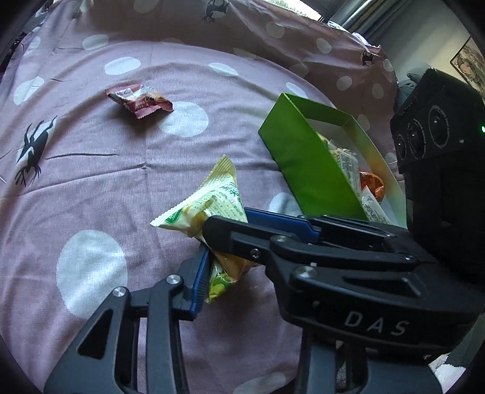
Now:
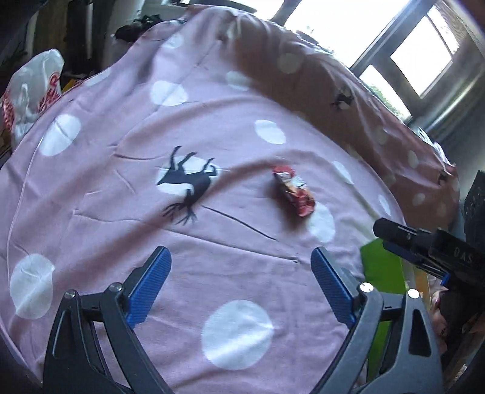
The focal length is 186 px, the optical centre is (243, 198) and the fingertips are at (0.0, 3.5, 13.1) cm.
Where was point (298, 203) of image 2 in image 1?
[135, 107]
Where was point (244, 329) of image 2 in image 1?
[91, 264]
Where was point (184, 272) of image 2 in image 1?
[35, 223]
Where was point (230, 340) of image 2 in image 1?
[81, 281]
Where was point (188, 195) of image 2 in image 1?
[29, 156]
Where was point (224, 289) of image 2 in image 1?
[66, 225]
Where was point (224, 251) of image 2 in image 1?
[62, 188]
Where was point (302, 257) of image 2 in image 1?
[154, 160]
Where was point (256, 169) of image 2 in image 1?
[97, 101]
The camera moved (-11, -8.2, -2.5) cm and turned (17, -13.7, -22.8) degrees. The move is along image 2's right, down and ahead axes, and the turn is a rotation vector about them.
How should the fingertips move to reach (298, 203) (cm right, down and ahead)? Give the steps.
Match in image 1: (135, 107)
Lens distortion: too large to triangulate
Estimated depth ≈ 23.4 cm
Right of the camera ≈ 7.1 cm
Down from the camera ≈ 0.7 cm
Offset = (right, down, depth) - fingertips = (7.1, 0.7, 23.4) - (0.0, 3.5, 13.1) = (7.1, -2.8, 10.3) cm
Would the fingertips close on that exact spot? no
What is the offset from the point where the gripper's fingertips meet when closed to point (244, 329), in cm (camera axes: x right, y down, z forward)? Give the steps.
Match in image 1: (91, 264)
Lens distortion: too large to triangulate
Estimated depth ≈ 14.0 cm
Right of the camera ≈ 0.1 cm
Down from the camera ≈ 12.1 cm
Offset = (right, down, depth) - fingertips = (0.1, 12.1, 14.0) - (0.0, 3.5, 13.1) = (0.1, 8.6, 0.9) cm
Would the fingertips close on that exact spot? no
